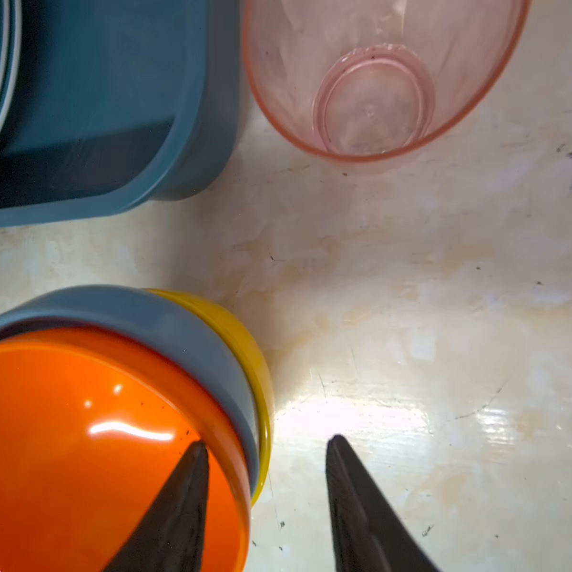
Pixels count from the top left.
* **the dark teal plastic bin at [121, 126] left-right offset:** Left by 0.09 metres
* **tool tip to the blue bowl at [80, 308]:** 0.07 metres
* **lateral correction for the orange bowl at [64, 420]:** Left
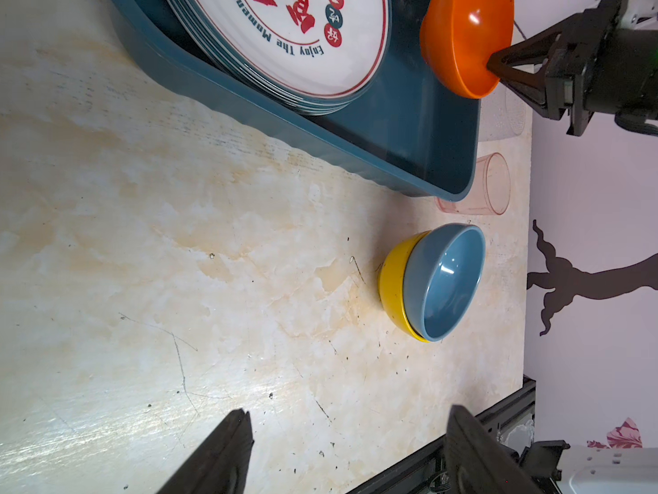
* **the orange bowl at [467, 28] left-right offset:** Right by 0.13 metres
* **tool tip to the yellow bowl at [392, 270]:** 0.22 metres
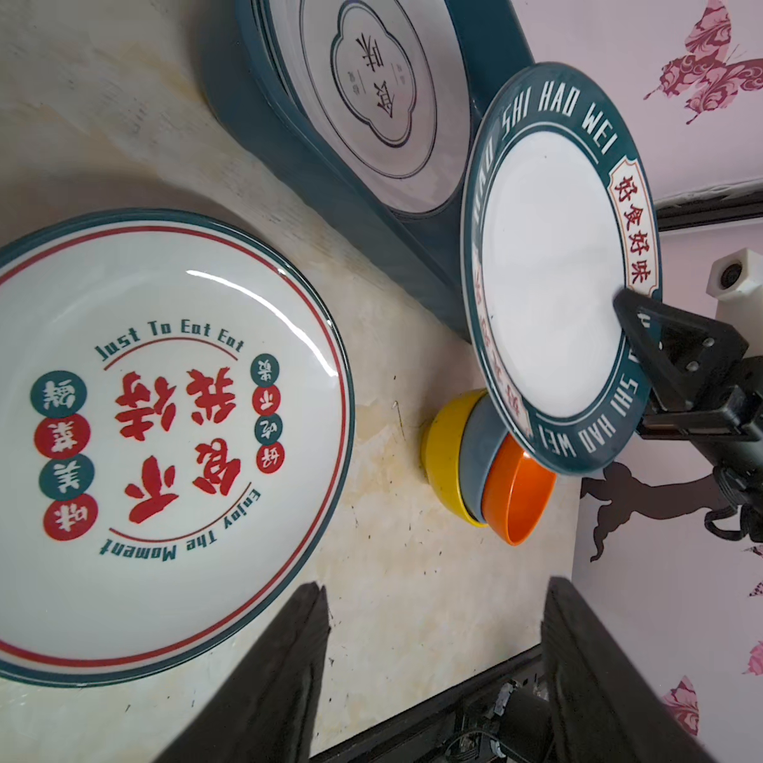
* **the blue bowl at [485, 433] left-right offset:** Right by 0.05 metres
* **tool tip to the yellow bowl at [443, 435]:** 0.25 metres
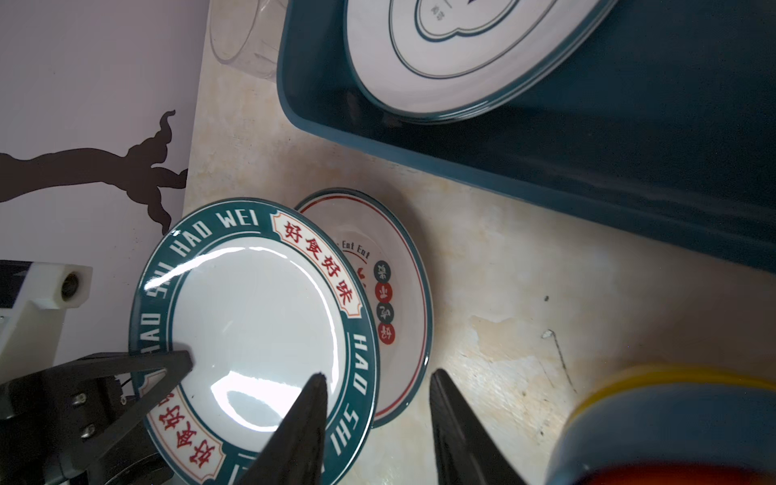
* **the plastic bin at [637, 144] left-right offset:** Right by 0.14 metres
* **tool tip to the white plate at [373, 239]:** 0.16 metres
